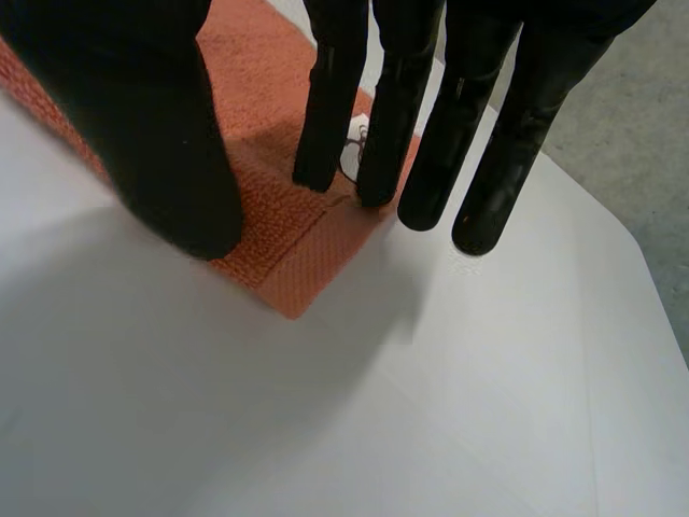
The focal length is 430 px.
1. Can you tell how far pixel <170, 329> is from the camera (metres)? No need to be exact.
0.13m
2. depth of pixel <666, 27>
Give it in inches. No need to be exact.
19in
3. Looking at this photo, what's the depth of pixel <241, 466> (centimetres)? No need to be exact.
12cm
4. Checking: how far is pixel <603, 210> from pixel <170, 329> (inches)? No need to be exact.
24in
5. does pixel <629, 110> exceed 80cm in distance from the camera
no
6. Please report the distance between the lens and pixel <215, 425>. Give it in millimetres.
119mm
